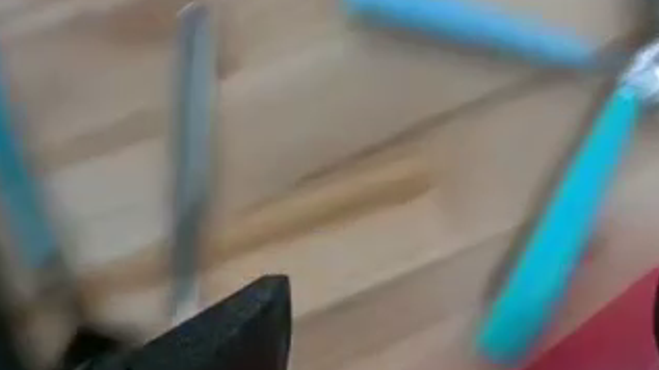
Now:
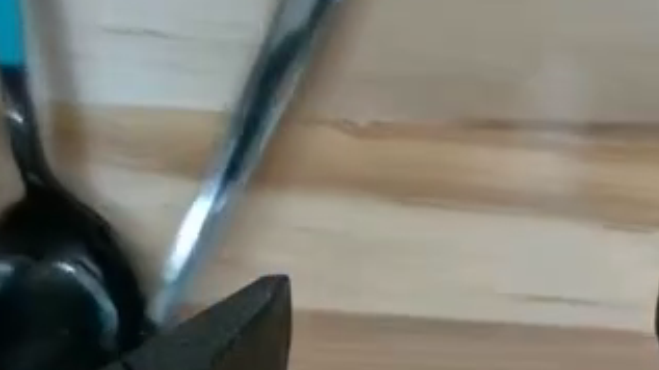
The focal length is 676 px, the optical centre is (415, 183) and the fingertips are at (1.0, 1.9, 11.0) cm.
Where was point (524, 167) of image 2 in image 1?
[338, 192]
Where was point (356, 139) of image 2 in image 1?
[244, 217]
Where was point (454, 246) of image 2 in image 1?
[325, 253]
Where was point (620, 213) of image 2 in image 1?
[401, 192]
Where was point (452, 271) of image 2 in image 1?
[331, 269]
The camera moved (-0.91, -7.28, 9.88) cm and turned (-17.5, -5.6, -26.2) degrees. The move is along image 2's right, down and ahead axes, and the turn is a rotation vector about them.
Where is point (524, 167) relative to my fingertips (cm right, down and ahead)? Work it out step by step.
In image 1: (338, 192)
Lens distortion: small
Without the rotation = (338, 192) rotated by (17.5, 5.6, 26.2) degrees = (453, -34)
Disparity in y = -34 − 167 = -201 px
Pixels from centre = -34 − 183 = -217 px
Depth = (focal length × move down − pixels from centre × move ahead) ÷ disparity = (676 × (-7.28) − (-217) × 9.88) ÷ (-201) = (-4921.28 − (-2143.96)) ÷ (-201) = -2777.32 ÷ (-201) = 13.8 cm
Right of the camera = (x − centre x) × depth ÷ focal length = (524 − 415) × 13.8 ÷ 676 = 2.2 cm
Down from the camera = (y − centre y) × depth ÷ focal length = (167 − 183) × 13.8 ÷ 676 = -0.3 cm
From the fingertips = (right, down, depth) − fingertips = (2.2, -0.3, 13.8) − (1.0, 1.9, 11.0) = (1.2, -2.2, 2.8) cm
Would closing now pinch that exact spot? no
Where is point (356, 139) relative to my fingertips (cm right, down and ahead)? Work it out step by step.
In image 1: (244, 217)
Lens distortion: small
Without the rotation = (244, 217) rotated by (17.5, 5.6, 26.2) degrees = (355, -53)
Disparity in y = -53 − 139 = -192 px
Pixels from centre = -53 − 183 = -236 px
Depth = (focal length × move down − pixels from centre × move ahead) ÷ disparity = (676 × (-7.28) − (-236) × 9.88) ÷ (-192) = (-4921.28 − (-2331.68)) ÷ (-192) = -2589.6 ÷ (-192) = 13.5 cm
Right of the camera = (x − centre x) × depth ÷ focal length = (356 − 415) × 13.5 ÷ 676 = -1.2 cm
Down from the camera = (y − centre y) × depth ÷ focal length = (139 − 183) × 13.5 ÷ 676 = -0.9 cm
From the fingertips = (right, down, depth) − fingertips = (-1.2, -0.9, 13.5) − (1.0, 1.9, 11.0) = (-2.2, -2.8, 2.5) cm
Would closing now pinch that exact spot? no
